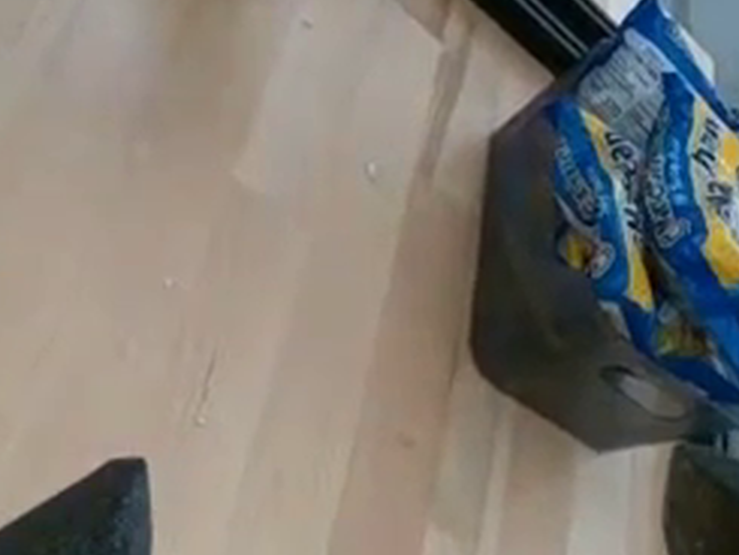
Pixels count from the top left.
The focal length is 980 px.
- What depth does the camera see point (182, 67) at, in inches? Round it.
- It's roughly 17 in from the lens.
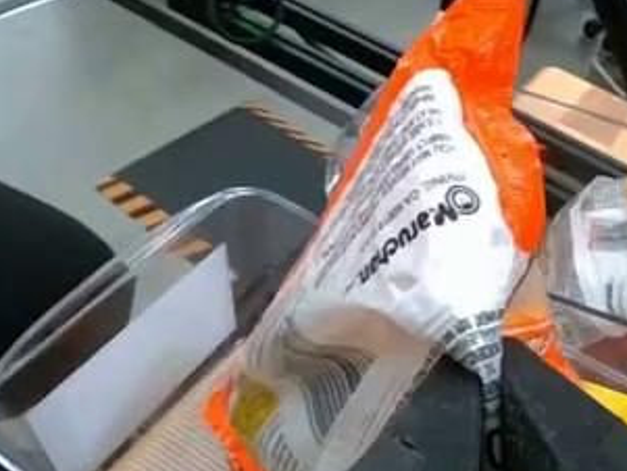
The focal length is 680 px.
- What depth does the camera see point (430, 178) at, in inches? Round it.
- It's roughly 4 in from the lens.
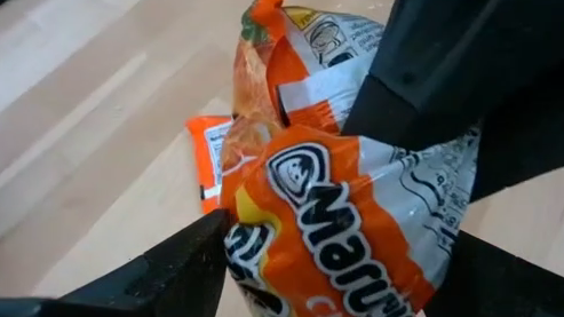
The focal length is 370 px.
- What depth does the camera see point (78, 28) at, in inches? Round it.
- It's roughly 15 in from the lens.
